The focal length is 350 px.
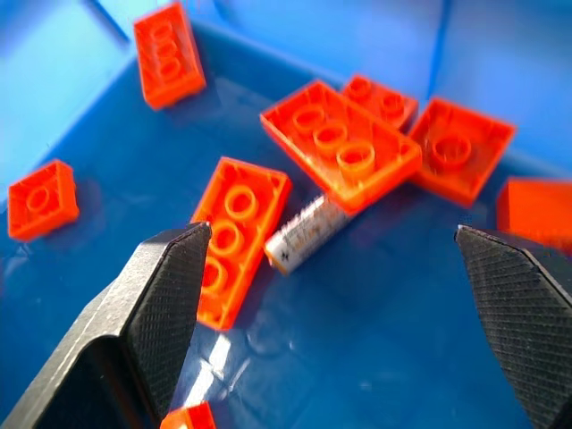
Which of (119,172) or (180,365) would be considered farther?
(119,172)

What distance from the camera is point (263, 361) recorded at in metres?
0.140

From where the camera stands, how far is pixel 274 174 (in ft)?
0.486

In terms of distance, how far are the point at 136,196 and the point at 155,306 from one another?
134mm

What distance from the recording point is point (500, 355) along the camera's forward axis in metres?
0.081

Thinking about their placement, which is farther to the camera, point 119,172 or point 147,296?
point 119,172

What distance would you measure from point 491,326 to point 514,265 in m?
0.018

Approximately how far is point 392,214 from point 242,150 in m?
0.079

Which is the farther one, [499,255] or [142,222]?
[142,222]

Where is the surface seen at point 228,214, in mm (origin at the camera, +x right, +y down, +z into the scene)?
(-22, 0, 149)

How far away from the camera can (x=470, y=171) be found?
0.130 meters

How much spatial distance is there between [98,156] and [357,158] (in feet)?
0.496

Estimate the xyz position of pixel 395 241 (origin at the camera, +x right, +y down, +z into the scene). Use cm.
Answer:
(4.6, 1.1, 14.1)

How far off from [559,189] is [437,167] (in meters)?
0.039

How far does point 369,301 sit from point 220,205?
74 millimetres

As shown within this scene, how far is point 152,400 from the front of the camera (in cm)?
6.5

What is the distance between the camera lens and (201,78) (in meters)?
0.191

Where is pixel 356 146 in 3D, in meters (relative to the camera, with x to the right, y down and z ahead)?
(0.028, -0.025, 0.130)

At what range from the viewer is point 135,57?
219mm

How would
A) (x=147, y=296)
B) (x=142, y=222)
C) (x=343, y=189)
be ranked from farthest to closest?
(x=142, y=222)
(x=343, y=189)
(x=147, y=296)

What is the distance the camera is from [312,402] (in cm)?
13.0

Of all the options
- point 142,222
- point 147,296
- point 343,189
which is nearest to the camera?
point 147,296

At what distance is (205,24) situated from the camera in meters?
0.208
